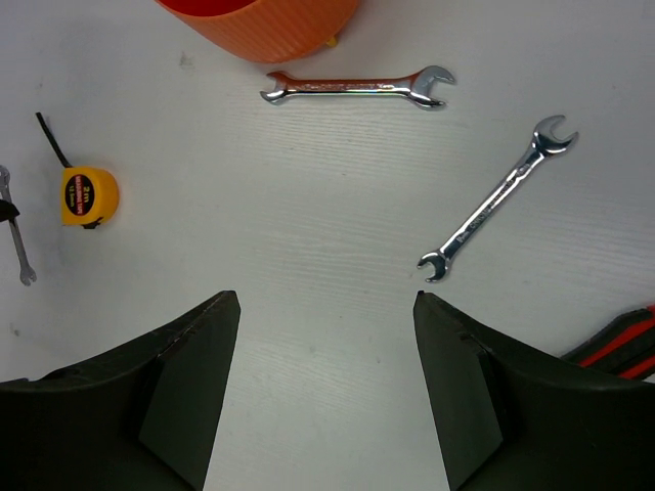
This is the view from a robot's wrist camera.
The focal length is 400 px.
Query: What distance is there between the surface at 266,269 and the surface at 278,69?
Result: Roughly 16 centimetres.
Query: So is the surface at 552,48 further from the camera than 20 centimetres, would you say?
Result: Yes.
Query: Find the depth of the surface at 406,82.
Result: Looks like 29 centimetres.
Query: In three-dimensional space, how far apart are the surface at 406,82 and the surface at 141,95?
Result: roughly 25 centimetres
